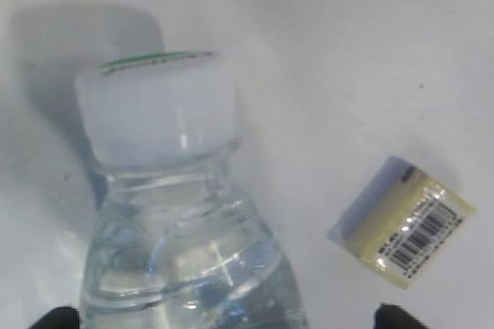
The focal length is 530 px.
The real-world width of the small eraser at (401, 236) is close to 0.031 metres.
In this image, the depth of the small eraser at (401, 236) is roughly 0.153 metres.
